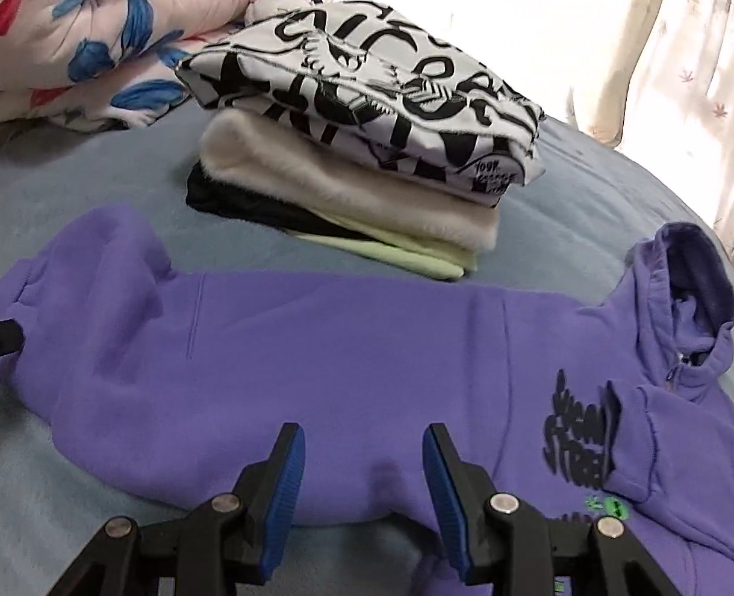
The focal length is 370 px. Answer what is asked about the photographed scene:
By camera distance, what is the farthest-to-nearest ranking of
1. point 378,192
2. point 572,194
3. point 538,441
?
point 572,194, point 378,192, point 538,441

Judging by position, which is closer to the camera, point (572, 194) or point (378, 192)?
point (378, 192)

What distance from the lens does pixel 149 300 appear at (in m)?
0.19

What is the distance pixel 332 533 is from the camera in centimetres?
14.7

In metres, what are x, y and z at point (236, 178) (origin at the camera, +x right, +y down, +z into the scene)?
(-0.109, -0.103, 0.288)

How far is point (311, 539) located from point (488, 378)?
14.2 cm

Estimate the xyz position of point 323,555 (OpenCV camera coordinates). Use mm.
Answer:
(-20, 117, 139)

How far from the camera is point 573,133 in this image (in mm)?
860

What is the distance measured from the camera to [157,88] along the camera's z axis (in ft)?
1.32

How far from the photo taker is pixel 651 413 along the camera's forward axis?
0.23 meters

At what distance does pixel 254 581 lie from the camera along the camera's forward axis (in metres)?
0.06

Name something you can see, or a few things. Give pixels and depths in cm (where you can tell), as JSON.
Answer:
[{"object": "rolled floral quilt", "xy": [79, 25]}, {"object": "purple hoodie", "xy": [338, 356], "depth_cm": 22.5}]

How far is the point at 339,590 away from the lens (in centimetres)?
12.8

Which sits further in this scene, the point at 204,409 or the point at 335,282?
the point at 335,282

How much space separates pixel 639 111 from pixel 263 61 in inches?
45.99

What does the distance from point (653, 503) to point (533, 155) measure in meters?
0.29

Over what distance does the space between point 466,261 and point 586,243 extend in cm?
22.7

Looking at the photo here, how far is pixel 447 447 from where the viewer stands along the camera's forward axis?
0.10 metres
